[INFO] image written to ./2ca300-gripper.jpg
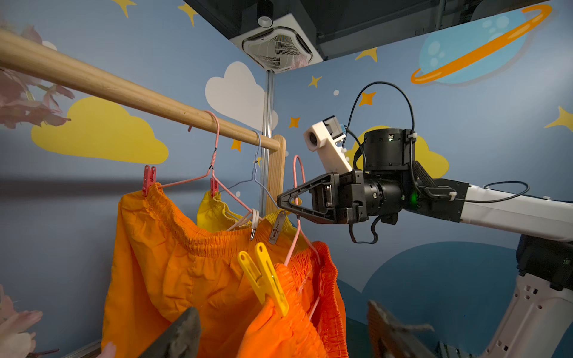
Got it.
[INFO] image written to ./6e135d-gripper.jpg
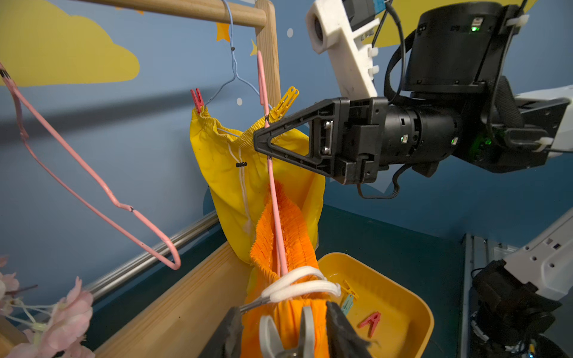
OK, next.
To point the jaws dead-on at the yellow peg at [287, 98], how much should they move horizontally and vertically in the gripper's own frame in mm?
right: 7, up: 70
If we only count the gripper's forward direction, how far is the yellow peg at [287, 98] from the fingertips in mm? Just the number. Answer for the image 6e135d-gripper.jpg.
298
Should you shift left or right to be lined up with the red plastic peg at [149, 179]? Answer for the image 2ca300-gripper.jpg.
left
